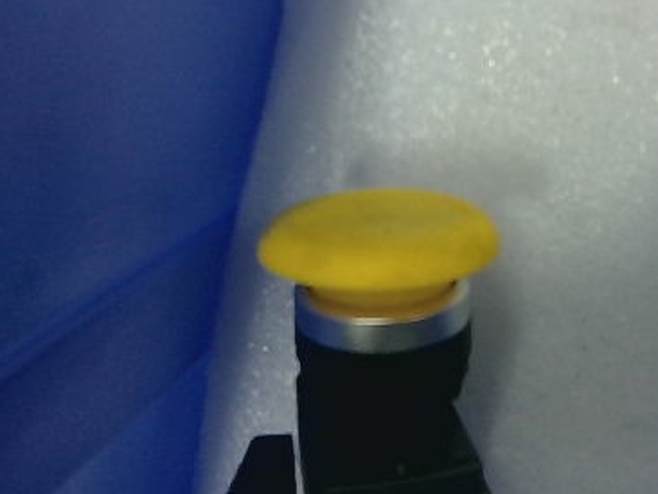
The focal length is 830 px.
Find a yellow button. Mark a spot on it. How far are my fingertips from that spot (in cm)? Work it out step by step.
Where the fingertips would meet: pixel (493, 469), depth ≈ 16.0 cm
Yellow button: pixel (374, 247), depth ≈ 13.0 cm
Forward = object depth - fingertip depth = 13.0 - 16.0 = -3.0 cm
Right of the fingertips ≈ -2.1 cm
Down from the fingertips ≈ -4.5 cm
Distance = sqrt(forward^2 + right^2 + down^2) = sqrt((-3.0)^2 + (-2.1)^2 + (-4.5)^2) = 5.8 cm
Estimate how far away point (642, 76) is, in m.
0.15
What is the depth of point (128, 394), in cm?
14.9
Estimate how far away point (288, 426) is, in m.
0.17
